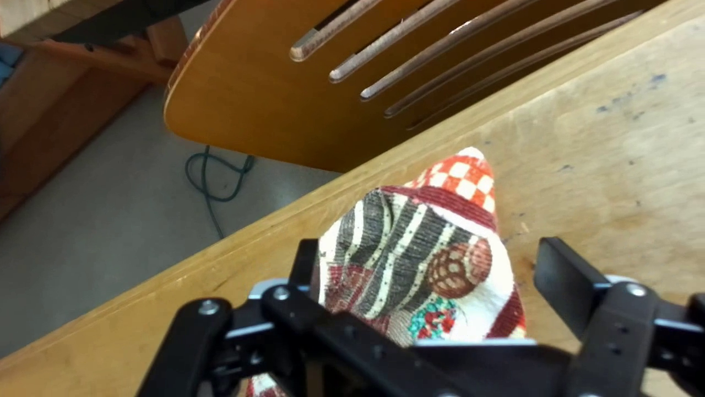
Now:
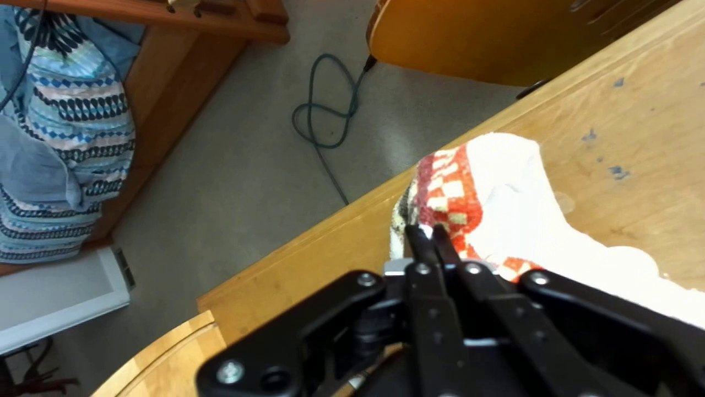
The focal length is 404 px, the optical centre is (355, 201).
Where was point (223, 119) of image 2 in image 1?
[112, 156]
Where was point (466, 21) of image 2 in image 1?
[276, 114]
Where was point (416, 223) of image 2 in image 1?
moved
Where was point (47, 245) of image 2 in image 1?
out of view
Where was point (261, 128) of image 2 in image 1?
[152, 171]
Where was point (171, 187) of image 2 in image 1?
[39, 222]
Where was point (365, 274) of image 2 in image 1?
on the gripper
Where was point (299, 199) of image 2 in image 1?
[182, 250]
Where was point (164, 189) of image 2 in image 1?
[31, 223]
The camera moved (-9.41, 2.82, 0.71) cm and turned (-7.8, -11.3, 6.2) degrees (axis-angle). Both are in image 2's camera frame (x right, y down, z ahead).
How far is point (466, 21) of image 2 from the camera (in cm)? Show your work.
In image 1: (276, 114)
Lens distortion: small
Without the rotation = (276, 114) rotated by (7.8, 11.3, -6.2) degrees = (343, 62)
Disparity in x = 343 - 466 = -123 px
Pixels from centre = 343 - 355 = -12 px
Depth = (focal length * move right - pixels from centre * move ahead) / disparity = (404 * (-9.41) - (-12) * 0.71) / (-123) = (-3801.64 - (-8.52)) / (-123) = -3793.12 / (-123) = 30.8 cm
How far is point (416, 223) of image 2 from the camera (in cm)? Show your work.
In image 1: it moved, so can't triangulate
Depth by eye ≈ 16.6 cm
